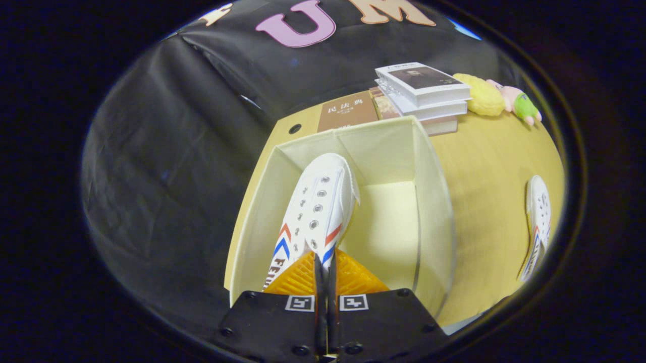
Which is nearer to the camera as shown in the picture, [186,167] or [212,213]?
[186,167]

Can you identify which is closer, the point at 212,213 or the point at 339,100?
the point at 339,100

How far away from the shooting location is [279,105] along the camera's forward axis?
76.3 centimetres

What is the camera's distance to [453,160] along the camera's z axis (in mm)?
259

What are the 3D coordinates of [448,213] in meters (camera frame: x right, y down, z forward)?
(0.084, 0.020, 0.091)

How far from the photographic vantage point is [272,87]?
25.84 inches

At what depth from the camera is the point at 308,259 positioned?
0.387 ft

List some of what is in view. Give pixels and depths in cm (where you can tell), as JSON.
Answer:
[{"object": "storage box", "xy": [434, 201]}, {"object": "white canvas shoe", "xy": [315, 212]}, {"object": "yellow plush toy", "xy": [485, 96]}, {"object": "brown book", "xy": [347, 111], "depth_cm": 41.7}, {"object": "tan wooden table", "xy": [490, 166]}]

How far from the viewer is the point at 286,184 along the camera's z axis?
23.0 centimetres

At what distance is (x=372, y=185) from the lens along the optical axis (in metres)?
0.298

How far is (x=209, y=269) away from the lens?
0.476 meters

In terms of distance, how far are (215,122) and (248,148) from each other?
0.246 m

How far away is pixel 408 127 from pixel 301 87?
737mm

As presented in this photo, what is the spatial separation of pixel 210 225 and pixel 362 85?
3.227ft

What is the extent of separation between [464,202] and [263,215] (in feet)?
1.049

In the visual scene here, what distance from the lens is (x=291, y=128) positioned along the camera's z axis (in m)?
0.583

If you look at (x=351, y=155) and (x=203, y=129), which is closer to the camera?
(x=351, y=155)

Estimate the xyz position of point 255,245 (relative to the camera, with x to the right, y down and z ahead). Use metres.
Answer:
(-0.081, 0.074, 0.164)
